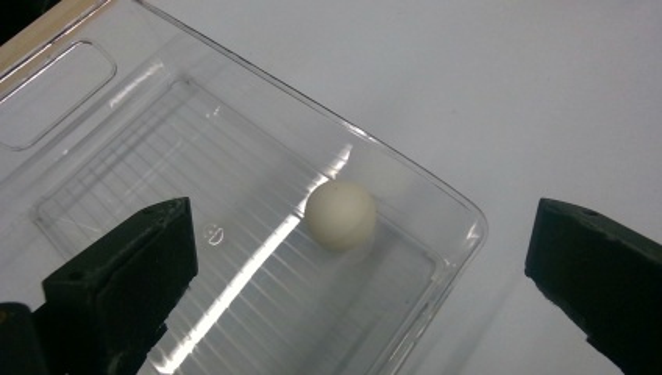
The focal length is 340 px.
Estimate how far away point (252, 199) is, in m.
0.227
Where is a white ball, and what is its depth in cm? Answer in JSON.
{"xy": [341, 211], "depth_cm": 17.5}
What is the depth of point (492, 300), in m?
0.188
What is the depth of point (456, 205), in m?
0.210
